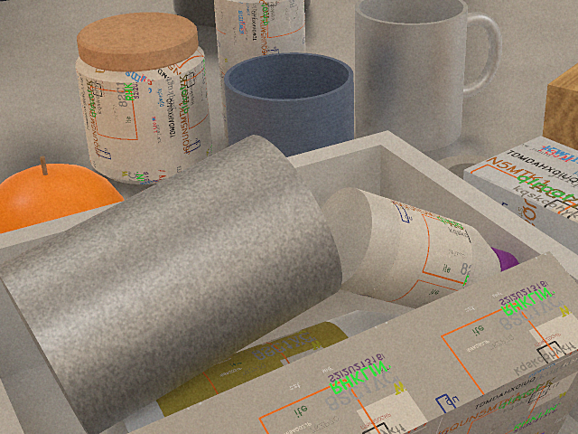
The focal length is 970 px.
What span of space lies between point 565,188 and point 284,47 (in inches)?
9.58

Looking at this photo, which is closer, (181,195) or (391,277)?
(181,195)

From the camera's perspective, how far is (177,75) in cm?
63.2

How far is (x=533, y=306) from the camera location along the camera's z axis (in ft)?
1.157

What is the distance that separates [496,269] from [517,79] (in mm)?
414

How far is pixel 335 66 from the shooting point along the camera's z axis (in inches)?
24.81

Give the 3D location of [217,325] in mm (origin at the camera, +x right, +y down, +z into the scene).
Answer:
(-26, 39, 351)

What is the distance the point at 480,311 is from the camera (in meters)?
0.350

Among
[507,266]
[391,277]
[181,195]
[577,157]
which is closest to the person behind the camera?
[181,195]

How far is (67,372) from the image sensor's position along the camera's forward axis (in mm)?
330

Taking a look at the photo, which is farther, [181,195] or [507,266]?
[507,266]

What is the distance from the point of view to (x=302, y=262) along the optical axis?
36.0 cm

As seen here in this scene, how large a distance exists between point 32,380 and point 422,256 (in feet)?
0.691

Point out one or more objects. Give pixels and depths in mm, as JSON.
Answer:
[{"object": "bottle", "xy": [405, 250], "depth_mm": 396}, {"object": "mug", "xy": [416, 68], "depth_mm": 663}]

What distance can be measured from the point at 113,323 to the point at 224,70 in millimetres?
374

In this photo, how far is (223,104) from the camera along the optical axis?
0.701 metres

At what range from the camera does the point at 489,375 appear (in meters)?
0.333

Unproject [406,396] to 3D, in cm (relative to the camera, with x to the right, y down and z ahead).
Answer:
(4.0, 6.1, 32.6)
